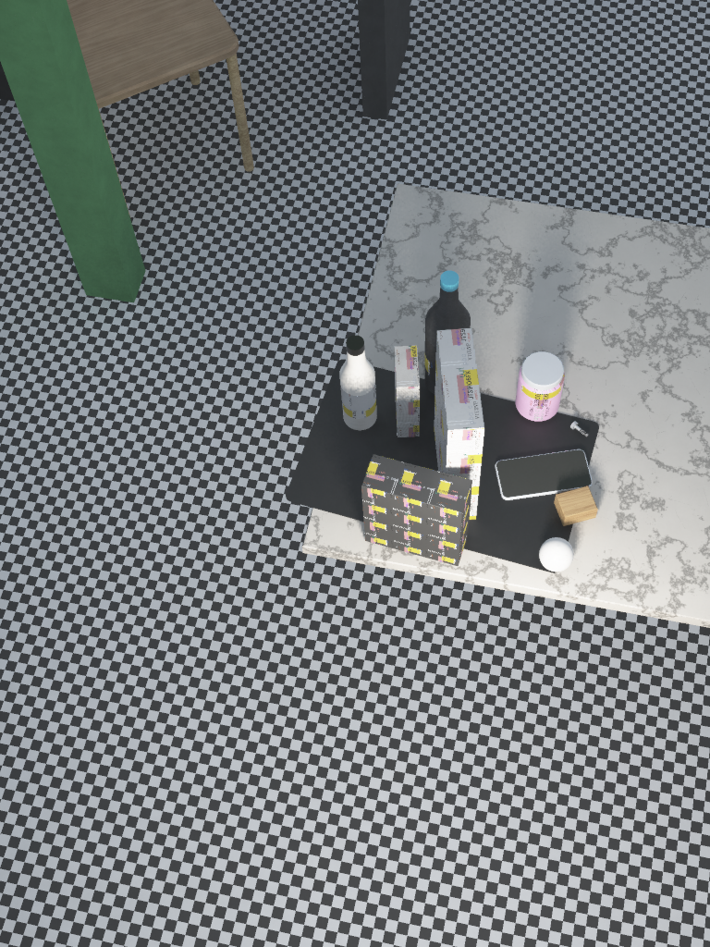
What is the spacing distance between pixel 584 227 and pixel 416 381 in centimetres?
58.3

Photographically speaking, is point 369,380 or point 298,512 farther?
point 298,512

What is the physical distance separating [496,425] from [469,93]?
1824 mm

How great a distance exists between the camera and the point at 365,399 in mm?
2241

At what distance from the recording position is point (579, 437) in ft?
7.548

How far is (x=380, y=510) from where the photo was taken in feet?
6.886

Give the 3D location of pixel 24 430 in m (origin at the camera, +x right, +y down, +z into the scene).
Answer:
(-0.840, -0.109, 3.337)

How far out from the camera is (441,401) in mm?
2064

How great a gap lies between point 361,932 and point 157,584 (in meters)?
0.927

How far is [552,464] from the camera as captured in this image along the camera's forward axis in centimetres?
226.8

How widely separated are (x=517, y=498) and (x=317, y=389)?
1206mm

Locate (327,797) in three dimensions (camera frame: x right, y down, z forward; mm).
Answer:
(-59, 706, 2859)

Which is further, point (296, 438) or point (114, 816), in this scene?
point (296, 438)

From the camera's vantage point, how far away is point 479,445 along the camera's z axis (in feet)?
6.591

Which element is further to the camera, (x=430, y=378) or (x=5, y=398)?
(x=5, y=398)

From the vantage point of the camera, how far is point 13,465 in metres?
3.289

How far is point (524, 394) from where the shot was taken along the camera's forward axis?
225.9cm
